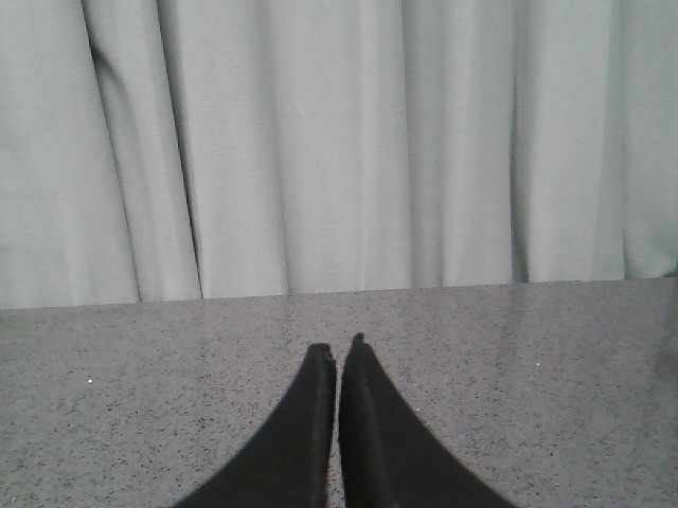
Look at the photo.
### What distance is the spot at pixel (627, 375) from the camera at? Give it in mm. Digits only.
473

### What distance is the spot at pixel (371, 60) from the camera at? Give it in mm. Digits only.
579

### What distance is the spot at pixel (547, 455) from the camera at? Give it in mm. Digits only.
371

